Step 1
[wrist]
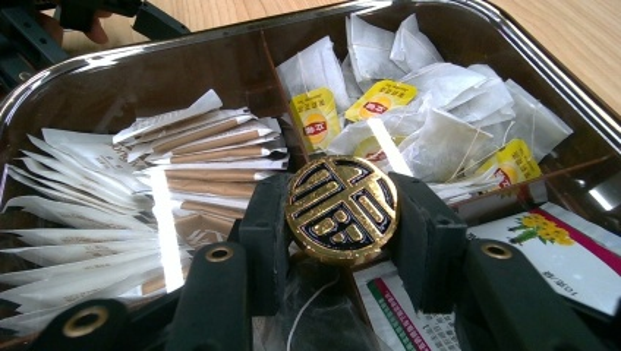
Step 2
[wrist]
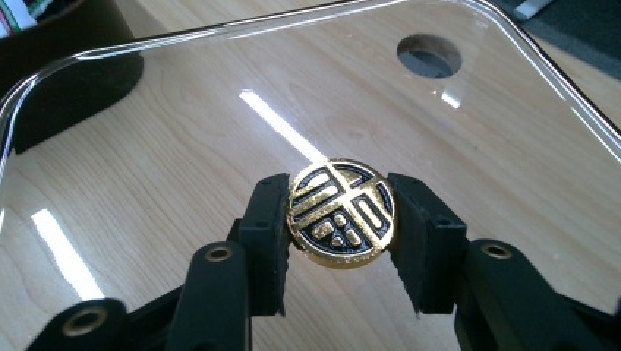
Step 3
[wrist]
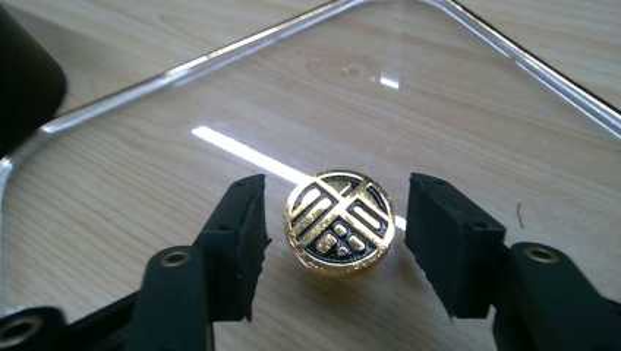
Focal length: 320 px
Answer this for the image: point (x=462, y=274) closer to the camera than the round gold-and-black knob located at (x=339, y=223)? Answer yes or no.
Yes
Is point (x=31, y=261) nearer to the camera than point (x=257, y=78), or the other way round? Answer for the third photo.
point (x=31, y=261)
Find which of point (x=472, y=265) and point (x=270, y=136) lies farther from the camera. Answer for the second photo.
point (x=270, y=136)
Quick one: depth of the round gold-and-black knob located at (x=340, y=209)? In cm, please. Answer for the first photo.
8.1
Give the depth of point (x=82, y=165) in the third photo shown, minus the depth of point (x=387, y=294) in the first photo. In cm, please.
2.0
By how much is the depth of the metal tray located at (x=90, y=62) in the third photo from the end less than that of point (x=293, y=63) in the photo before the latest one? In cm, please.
8.2
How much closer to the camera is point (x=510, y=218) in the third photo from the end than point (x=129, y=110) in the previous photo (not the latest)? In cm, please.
6.6
